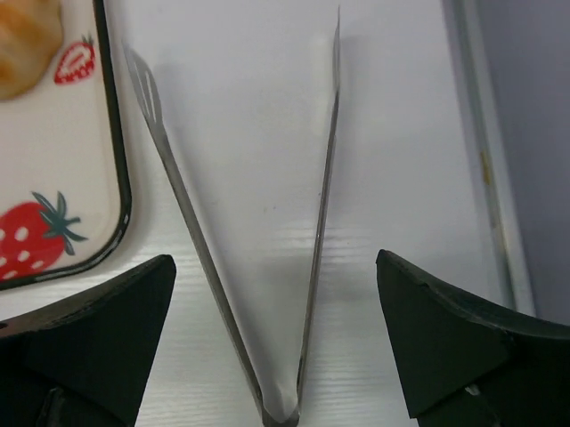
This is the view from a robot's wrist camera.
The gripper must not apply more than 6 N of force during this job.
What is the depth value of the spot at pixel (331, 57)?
about 25.2 centimetres
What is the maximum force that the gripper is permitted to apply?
6 N
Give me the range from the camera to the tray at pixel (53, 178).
about 24.9 centimetres
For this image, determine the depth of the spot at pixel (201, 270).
about 23.4 centimetres
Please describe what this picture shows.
A pair of slender metal tongs lies open on a pale surface between two dark gripper fingers, with part of a strawberry-patterned, dark-rimmed tray on the left.
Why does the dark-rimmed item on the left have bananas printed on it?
The printed fruits on that item are red strawberries, not bananas.
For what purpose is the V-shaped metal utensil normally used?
It is normally used for gripping and lifting food or other small items.
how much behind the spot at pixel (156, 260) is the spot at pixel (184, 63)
about 12.2 centimetres
